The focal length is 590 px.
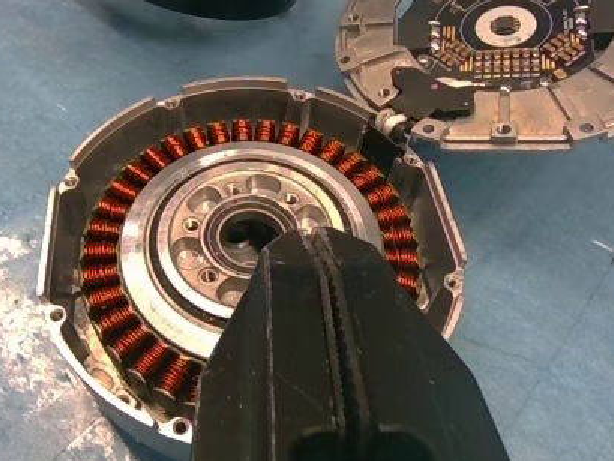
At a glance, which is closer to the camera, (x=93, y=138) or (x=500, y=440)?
(x=500, y=440)

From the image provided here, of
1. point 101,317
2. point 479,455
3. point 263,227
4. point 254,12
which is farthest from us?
point 254,12

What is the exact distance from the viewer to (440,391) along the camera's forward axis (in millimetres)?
67

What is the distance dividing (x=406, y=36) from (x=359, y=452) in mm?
140

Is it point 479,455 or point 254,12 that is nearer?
point 479,455

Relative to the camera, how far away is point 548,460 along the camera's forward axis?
15.1 cm

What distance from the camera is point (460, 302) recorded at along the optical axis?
5.11 inches

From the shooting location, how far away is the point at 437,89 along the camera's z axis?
0.158 meters

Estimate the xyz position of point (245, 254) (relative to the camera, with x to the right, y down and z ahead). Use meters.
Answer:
(-0.015, 0.006, 0.145)

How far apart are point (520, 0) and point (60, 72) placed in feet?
0.497

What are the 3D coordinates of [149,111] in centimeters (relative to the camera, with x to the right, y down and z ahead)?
(-4.2, -3.2, 15.5)

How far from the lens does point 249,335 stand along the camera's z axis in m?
0.072

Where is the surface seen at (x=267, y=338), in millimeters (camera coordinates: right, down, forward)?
(-5, 12, 69)

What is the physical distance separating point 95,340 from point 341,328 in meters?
0.075

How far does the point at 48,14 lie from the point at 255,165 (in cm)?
12.6

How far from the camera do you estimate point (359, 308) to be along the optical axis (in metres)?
0.075

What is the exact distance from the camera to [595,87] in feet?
0.494

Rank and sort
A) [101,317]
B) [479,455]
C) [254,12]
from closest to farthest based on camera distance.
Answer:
[479,455] < [101,317] < [254,12]

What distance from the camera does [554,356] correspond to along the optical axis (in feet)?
0.540

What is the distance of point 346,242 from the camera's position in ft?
0.298

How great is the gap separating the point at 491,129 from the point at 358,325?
9.2 centimetres

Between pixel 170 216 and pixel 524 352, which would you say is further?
pixel 524 352

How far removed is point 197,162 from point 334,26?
0.103 m
